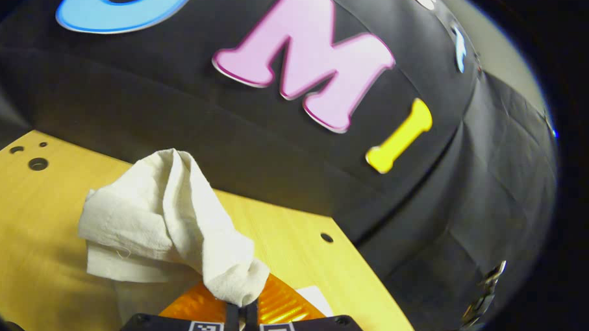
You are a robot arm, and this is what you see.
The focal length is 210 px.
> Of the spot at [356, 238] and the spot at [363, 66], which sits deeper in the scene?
the spot at [356, 238]
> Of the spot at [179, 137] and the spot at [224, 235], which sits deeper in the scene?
the spot at [179, 137]
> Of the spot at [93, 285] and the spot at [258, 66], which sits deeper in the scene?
the spot at [258, 66]
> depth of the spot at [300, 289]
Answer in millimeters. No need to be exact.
357 millimetres
